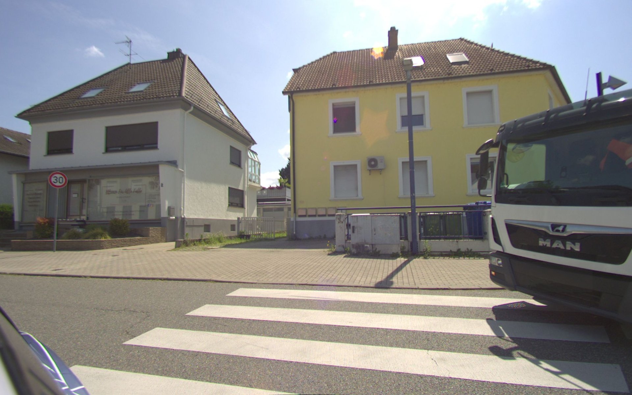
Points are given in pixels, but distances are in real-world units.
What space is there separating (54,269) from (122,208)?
9685mm

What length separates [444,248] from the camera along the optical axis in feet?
30.7

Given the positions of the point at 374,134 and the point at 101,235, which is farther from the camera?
the point at 374,134

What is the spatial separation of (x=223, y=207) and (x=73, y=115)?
995 cm

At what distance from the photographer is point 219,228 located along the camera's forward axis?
2143 cm

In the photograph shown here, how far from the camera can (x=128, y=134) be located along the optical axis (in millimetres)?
18488

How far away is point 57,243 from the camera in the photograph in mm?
12518

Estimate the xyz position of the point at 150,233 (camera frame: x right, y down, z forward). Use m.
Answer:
(-7.50, 1.71, 15.39)

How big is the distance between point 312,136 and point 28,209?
1660 cm

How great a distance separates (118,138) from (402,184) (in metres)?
15.7

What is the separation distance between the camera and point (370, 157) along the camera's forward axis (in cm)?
1504

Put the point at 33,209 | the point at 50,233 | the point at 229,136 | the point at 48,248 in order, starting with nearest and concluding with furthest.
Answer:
the point at 48,248, the point at 50,233, the point at 33,209, the point at 229,136

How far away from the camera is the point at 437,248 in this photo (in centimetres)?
937

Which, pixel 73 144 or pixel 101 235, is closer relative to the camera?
pixel 101 235

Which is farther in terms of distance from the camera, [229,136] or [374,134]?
[229,136]

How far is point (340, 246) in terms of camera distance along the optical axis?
12286 mm

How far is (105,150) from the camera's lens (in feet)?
61.5

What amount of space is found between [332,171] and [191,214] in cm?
851

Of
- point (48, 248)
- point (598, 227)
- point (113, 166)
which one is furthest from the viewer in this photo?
point (113, 166)

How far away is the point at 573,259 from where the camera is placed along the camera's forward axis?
12.2ft

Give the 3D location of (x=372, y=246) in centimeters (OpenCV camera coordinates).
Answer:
(177, 140, 943)

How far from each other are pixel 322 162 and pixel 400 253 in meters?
7.66

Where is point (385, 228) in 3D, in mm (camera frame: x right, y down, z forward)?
(2129, 893, 9394)
